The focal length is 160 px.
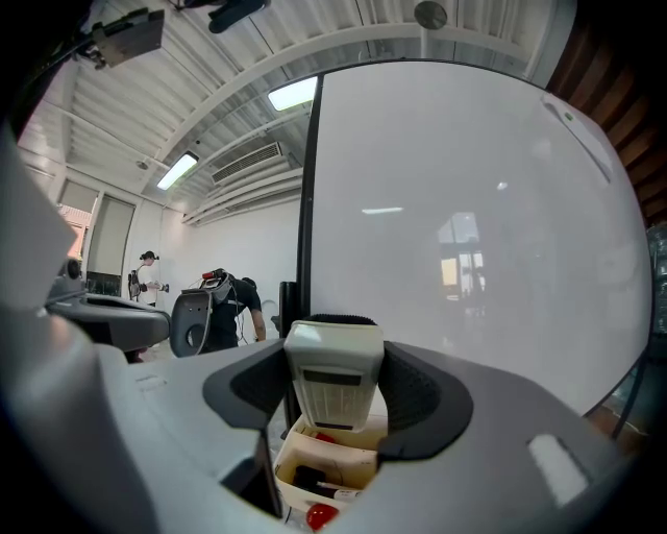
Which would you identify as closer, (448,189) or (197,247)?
(448,189)

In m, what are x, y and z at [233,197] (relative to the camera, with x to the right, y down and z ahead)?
(-1.623, -1.061, 2.155)

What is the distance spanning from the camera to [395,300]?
6.52 inches

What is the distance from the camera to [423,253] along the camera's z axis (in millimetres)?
163

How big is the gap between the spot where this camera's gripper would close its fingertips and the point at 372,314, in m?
0.08

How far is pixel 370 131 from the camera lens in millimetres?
200

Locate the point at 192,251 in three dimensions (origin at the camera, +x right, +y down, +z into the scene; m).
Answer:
(-3.151, -0.268, 2.758)

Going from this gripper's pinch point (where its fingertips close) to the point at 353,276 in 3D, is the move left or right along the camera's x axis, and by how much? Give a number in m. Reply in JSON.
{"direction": "right", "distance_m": 0.028}

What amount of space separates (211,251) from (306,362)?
344.5cm

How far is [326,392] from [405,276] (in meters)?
0.14

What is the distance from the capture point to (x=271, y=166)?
1745mm

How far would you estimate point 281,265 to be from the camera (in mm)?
2091

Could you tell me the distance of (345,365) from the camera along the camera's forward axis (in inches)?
2.90

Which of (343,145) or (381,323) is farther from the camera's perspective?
(343,145)

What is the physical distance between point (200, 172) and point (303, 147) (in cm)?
172.8

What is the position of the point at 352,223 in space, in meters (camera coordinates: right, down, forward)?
(0.021, -0.050, 0.190)

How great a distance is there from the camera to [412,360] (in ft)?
0.20

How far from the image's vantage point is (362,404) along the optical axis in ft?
0.28

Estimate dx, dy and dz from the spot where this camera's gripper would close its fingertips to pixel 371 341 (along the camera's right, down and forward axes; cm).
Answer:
(2.6, -1.3, -3.0)

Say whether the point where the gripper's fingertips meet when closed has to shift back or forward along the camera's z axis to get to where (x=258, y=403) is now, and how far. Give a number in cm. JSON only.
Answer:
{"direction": "back", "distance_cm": 5.2}

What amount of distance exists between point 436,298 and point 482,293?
57 mm

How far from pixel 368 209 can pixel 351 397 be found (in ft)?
0.62

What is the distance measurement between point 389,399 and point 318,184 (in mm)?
245

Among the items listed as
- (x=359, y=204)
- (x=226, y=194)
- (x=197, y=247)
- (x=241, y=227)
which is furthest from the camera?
(x=197, y=247)

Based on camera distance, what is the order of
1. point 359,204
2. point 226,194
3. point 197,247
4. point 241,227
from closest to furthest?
point 359,204 → point 226,194 → point 241,227 → point 197,247

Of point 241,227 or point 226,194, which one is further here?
point 241,227

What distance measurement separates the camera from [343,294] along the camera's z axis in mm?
182
